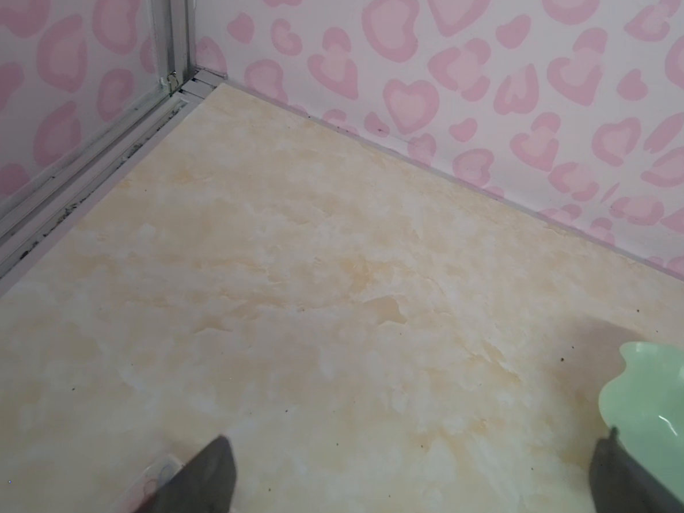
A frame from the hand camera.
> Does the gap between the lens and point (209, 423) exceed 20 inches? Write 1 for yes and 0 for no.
0
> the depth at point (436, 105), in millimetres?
Depth: 478 millimetres.
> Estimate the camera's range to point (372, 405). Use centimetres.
Depth: 31.4 centimetres.
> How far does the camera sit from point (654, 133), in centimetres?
Close to 41.7 centimetres.
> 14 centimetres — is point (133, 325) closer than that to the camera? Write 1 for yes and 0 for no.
0
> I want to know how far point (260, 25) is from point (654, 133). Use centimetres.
My estimate is 50.2 centimetres.
